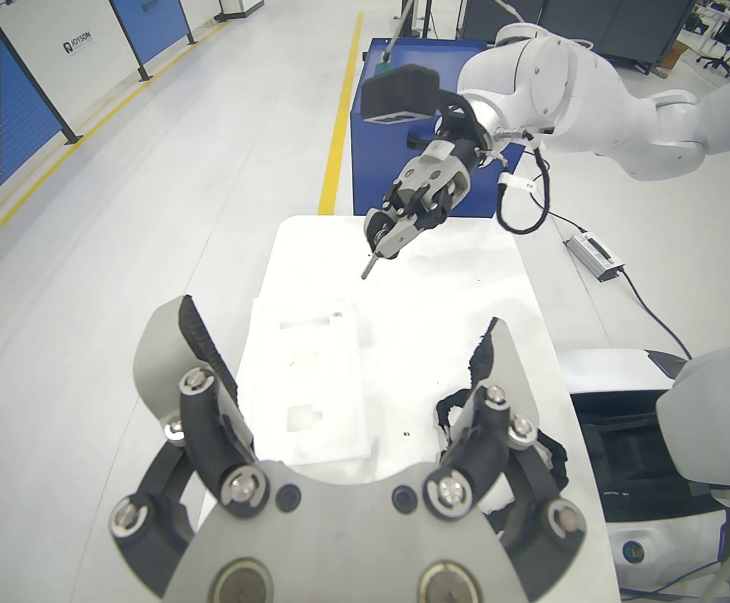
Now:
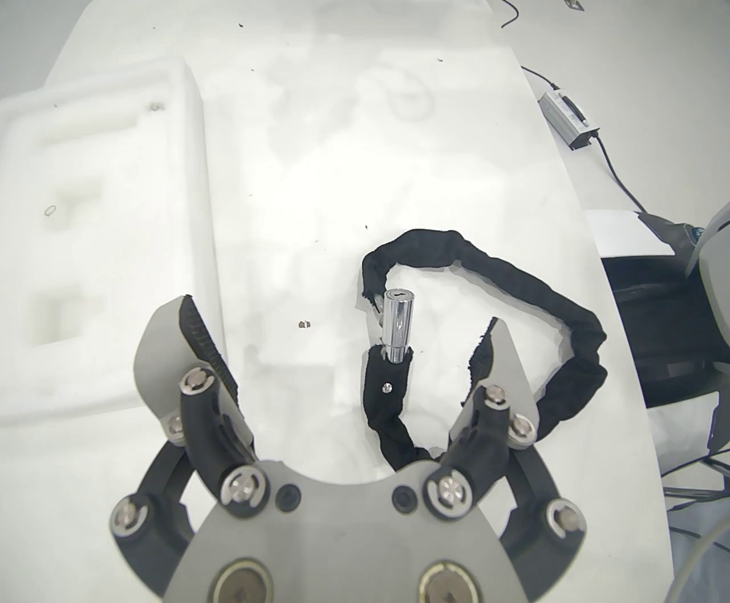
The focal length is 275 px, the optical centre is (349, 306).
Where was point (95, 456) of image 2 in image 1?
hidden
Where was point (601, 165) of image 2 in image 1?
[629, 295]
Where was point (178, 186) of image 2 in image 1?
[355, 362]
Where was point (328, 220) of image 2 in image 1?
[417, 377]
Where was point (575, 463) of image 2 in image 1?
hidden
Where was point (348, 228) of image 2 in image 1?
[428, 382]
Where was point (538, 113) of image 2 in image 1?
[538, 314]
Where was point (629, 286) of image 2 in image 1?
[637, 414]
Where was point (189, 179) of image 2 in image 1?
[359, 358]
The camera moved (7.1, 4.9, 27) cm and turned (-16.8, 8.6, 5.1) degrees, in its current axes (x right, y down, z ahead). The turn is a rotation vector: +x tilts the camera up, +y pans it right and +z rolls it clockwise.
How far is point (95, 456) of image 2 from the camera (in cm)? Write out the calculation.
Match in image 1: hidden, so can't triangulate
Depth ≈ 17.6 cm
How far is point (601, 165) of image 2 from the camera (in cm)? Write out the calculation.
Match in image 1: (629, 295)
Lens distortion: too large to triangulate
Depth ≈ 109.4 cm
